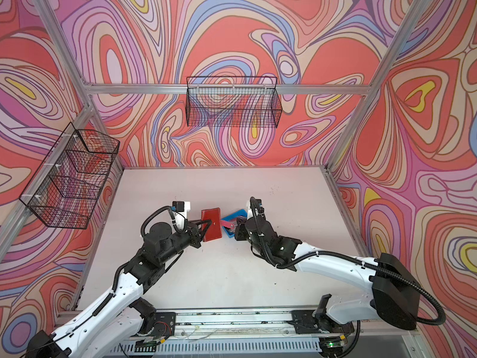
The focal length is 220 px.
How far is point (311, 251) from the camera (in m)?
0.55
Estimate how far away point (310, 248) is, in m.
0.56
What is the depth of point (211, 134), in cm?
113.6
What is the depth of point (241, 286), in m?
0.82
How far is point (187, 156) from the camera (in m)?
1.23
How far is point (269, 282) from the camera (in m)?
0.84
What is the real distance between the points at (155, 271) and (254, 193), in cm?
69.3
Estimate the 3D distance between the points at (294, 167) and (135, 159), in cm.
92.6
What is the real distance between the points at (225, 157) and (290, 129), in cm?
37.4
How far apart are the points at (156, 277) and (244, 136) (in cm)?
82.2
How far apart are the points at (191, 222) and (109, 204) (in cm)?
64.6
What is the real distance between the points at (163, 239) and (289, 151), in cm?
91.9
